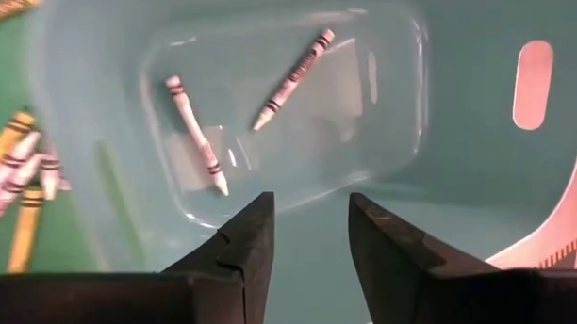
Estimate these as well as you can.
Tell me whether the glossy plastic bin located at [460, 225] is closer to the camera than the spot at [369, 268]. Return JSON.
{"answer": false}

